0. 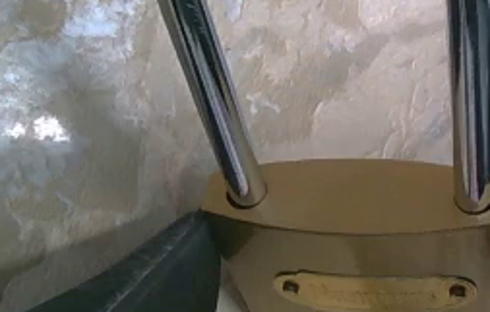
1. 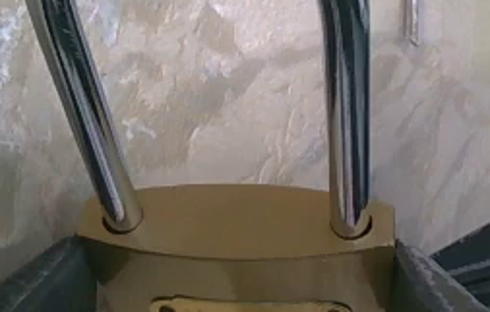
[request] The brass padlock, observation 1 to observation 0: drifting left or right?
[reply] right
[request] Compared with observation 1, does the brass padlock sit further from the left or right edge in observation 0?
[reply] left
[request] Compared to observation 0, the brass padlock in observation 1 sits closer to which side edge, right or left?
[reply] left
